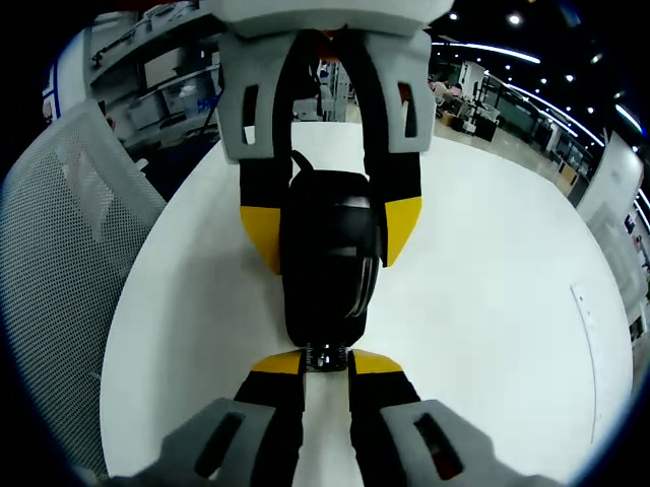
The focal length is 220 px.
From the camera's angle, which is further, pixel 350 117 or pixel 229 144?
pixel 350 117

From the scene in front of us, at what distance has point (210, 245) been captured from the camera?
0.580 ft

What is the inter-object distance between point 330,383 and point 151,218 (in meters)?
0.276

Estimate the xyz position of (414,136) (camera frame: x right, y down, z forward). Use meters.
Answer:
(0.040, -0.054, 0.085)

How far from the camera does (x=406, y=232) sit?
0.369 ft

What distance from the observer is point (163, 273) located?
152 millimetres

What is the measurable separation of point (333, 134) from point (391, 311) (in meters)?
0.341

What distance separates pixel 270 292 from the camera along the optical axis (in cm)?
15.1

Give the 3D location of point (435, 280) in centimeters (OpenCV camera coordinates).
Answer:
(9.0, 2.5, 16.5)

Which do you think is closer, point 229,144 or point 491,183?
point 229,144

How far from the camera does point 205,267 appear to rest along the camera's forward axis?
16.1 centimetres

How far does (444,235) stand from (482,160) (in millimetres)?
364

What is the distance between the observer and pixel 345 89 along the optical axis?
0.695 m

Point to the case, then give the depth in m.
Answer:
(330, 255), 0.085 m

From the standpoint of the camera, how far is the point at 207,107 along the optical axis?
822mm

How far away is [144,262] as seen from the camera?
15.8 cm

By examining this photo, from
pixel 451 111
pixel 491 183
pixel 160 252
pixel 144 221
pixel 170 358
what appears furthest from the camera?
pixel 451 111

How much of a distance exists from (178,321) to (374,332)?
14.5 centimetres
